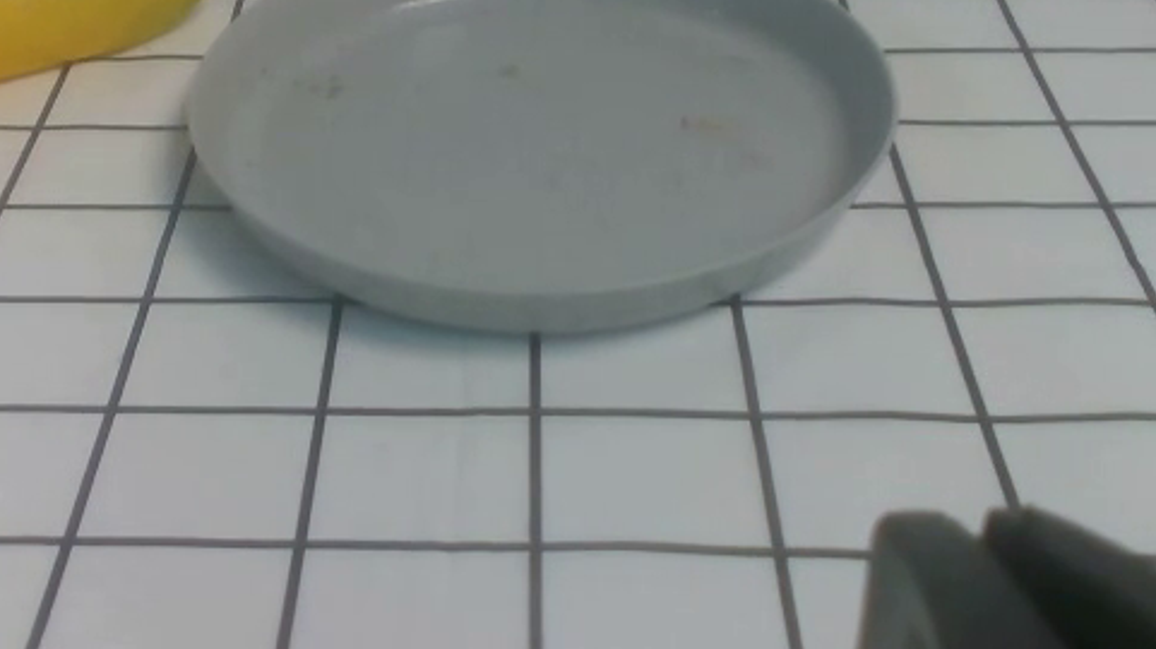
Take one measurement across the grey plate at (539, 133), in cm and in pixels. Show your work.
Real span ≈ 18.9 cm
Opposite edges: (188, 131), (892, 131)
Apparent span = 892 − 188 = 704 px
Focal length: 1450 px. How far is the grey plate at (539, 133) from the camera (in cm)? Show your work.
Depth = focal length × real span / apparent span = 1450 × 18.9 / 704 = 38.9 cm
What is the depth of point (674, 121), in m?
0.416
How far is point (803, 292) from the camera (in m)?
0.363
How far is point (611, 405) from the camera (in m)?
0.334
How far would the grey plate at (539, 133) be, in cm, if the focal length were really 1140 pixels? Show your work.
Depth = focal length × real span / apparent span = 1140 × 18.9 / 704 = 30.6 cm
